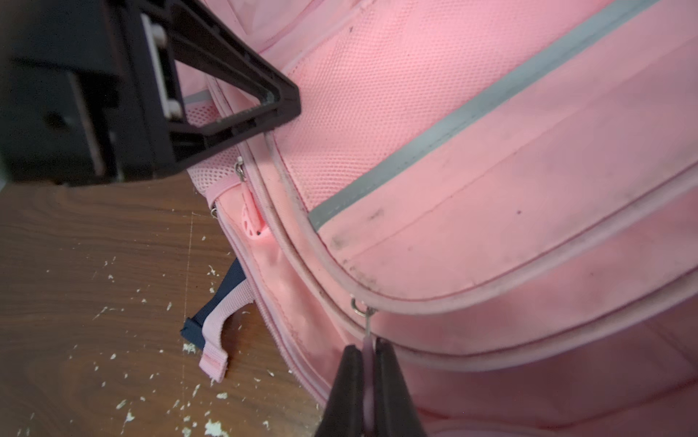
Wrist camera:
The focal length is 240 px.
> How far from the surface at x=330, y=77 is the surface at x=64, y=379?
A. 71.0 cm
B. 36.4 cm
B
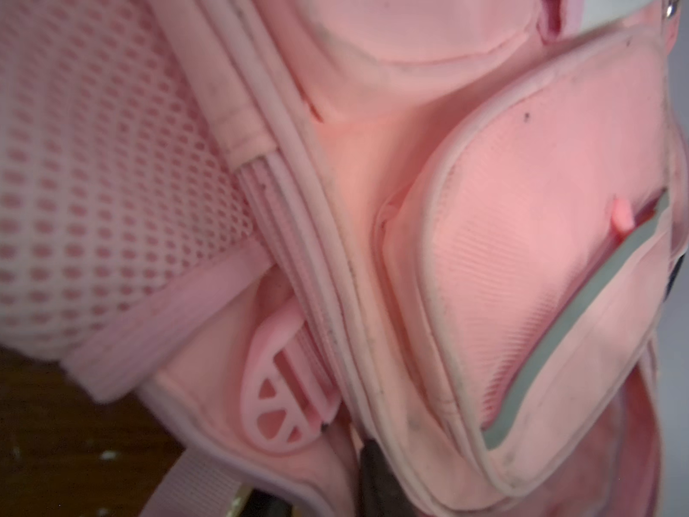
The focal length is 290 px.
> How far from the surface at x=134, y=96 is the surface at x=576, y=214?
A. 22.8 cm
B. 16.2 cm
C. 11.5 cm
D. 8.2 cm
B
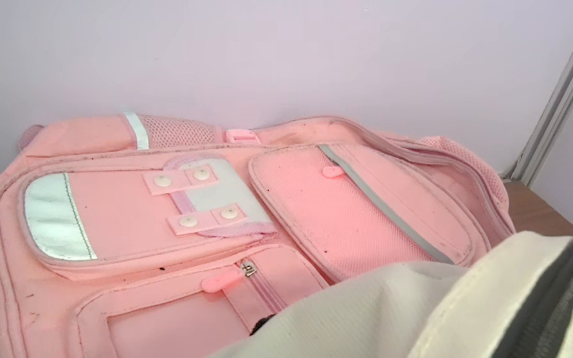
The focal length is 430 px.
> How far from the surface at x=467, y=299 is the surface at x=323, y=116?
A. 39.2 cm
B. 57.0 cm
A
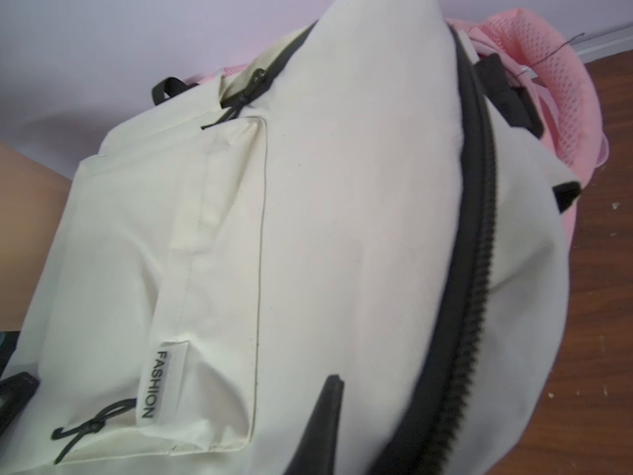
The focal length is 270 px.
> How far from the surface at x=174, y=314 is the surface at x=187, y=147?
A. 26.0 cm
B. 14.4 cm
B
